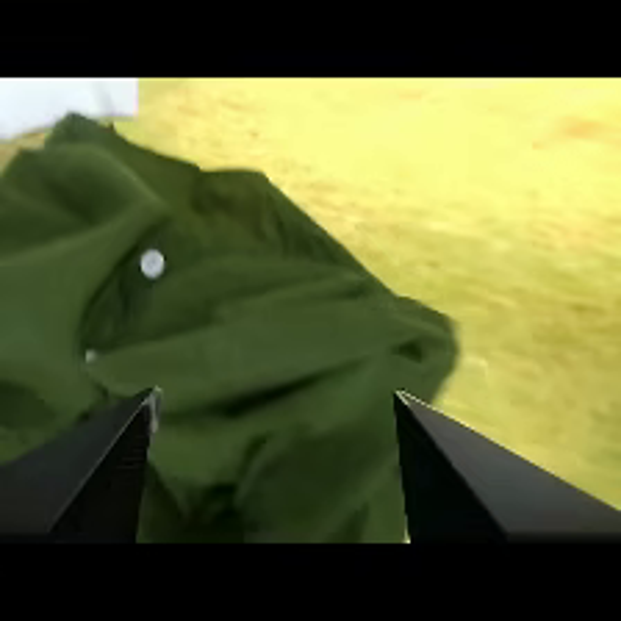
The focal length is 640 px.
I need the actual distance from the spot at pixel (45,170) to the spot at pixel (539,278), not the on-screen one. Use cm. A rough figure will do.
approx 26 centimetres

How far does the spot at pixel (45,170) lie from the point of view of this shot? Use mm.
Around 331 millimetres.

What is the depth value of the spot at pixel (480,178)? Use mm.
Somewhere near 327 millimetres.

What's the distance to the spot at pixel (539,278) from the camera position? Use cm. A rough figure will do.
Its depth is about 33 centimetres.

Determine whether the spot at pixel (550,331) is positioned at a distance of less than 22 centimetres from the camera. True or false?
False.

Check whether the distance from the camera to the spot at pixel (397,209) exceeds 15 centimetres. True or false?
True.

